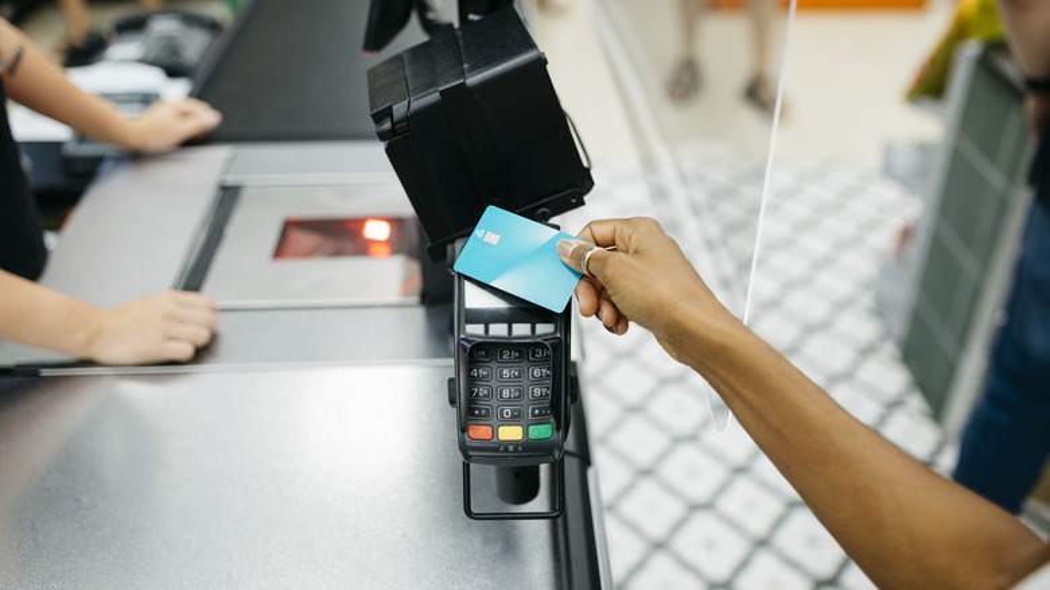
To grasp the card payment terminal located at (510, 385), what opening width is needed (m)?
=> About 0.085 metres, judging by the image.
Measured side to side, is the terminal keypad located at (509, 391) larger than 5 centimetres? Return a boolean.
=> true
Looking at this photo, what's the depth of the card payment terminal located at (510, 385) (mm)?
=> 794 millimetres from the camera.
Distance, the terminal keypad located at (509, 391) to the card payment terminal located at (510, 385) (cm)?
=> It's about 0.4 centimetres.
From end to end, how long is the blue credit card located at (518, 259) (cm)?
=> Roughly 8.2 centimetres.
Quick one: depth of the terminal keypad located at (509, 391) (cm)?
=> The depth is 79.2 centimetres.
